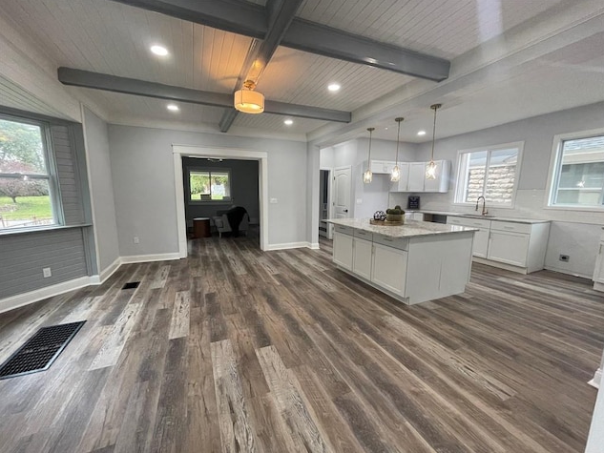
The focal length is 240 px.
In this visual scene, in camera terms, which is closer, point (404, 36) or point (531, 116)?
point (404, 36)

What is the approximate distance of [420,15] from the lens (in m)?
1.91

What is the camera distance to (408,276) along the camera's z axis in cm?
293

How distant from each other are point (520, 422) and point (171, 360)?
2.50m

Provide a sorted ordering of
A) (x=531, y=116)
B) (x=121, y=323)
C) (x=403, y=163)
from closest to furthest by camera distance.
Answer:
(x=121, y=323), (x=531, y=116), (x=403, y=163)

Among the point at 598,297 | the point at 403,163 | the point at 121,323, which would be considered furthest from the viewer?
the point at 403,163

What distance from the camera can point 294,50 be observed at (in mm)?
2361

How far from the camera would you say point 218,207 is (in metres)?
9.43

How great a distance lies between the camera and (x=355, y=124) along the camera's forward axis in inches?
165

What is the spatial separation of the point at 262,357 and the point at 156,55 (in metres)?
3.11

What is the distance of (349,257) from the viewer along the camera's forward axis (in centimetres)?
393

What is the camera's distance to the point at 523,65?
202 centimetres

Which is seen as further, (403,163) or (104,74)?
(403,163)

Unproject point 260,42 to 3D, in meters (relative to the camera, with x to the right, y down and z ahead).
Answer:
(-0.36, -1.60, 2.12)

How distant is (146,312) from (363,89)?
3.88m

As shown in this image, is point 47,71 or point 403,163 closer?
point 47,71

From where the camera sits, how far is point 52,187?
3.25 meters

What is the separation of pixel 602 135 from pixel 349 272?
14.6 feet

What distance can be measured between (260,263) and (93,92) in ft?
11.7

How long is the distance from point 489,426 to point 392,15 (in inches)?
117

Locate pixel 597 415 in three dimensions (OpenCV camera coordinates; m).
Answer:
(0.90, 0.58, 0.74)

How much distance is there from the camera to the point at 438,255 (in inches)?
122

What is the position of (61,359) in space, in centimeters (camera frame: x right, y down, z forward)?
(-201, 111, 204)
